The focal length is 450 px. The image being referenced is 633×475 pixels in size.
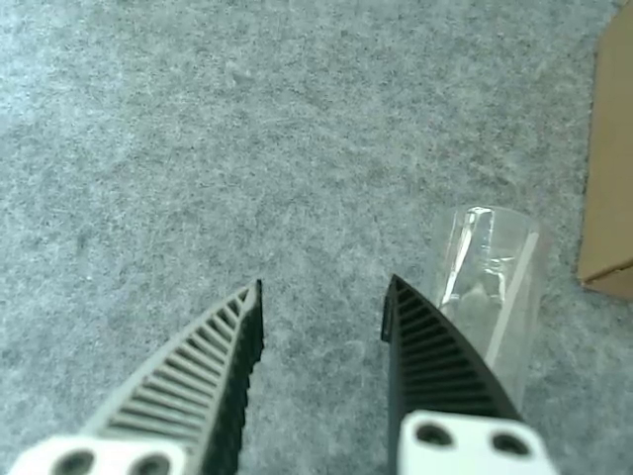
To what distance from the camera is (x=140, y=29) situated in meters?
0.226

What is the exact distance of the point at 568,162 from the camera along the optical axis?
0.204 metres

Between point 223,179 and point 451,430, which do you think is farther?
point 223,179

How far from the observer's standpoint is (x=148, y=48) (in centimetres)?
22.2

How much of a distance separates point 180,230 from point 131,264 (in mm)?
24

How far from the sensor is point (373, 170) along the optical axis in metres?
0.201

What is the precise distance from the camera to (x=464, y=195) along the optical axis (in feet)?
0.647

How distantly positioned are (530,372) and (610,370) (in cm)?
3.0

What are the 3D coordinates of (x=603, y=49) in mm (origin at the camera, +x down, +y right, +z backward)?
(-100, 146, -226)

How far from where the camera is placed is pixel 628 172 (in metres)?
0.176

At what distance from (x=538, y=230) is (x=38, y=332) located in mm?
206

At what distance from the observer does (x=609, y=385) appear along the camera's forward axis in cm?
17.0

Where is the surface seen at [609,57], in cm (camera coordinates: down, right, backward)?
(-9.2, 14.3, -21.7)

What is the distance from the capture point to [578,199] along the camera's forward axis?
0.649ft

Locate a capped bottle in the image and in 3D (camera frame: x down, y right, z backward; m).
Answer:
[495, 287], at (0.017, 0.073, -0.182)

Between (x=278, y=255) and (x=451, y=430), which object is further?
(x=278, y=255)

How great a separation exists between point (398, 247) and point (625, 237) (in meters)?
0.083
